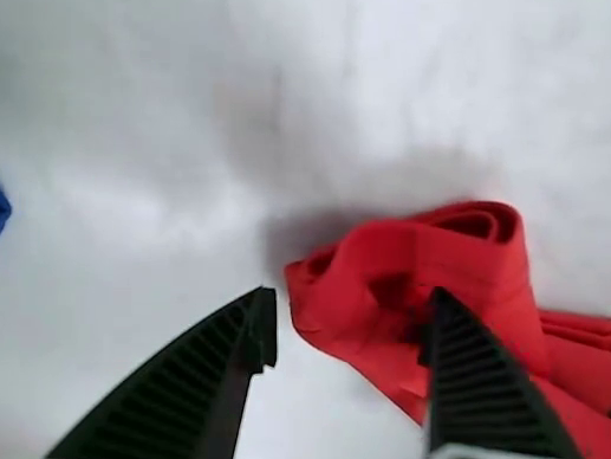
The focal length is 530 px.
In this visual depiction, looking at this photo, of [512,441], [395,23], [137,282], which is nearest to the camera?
[512,441]

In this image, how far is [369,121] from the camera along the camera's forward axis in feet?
0.41

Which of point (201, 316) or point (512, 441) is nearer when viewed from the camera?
point (512, 441)

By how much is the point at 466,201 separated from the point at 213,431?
0.09m

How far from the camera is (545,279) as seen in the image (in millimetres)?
153

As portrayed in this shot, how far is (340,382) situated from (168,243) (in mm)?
77

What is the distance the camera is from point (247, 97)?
0.12 m

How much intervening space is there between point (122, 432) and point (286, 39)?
0.08 meters

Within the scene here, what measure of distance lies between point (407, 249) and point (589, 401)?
7.8cm

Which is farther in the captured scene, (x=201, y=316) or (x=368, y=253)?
(x=201, y=316)

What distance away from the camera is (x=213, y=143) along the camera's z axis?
0.13 m

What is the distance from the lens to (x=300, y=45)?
11.7 centimetres

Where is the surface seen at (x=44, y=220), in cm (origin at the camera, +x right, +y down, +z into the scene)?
(-7.1, -0.2, 14.4)

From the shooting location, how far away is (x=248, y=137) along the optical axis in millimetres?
129

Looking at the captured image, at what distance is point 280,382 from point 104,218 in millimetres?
81

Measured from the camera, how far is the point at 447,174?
0.13 m

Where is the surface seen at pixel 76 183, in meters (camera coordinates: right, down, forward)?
(-0.059, -0.012, 0.138)

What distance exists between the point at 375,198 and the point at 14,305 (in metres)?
0.11

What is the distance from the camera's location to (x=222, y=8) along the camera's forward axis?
0.369 feet

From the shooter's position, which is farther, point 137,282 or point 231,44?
point 137,282

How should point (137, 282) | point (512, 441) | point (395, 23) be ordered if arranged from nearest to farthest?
point (512, 441), point (395, 23), point (137, 282)

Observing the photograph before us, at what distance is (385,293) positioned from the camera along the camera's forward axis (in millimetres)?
140

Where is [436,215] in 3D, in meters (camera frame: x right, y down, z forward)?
(0.034, -0.004, 0.140)
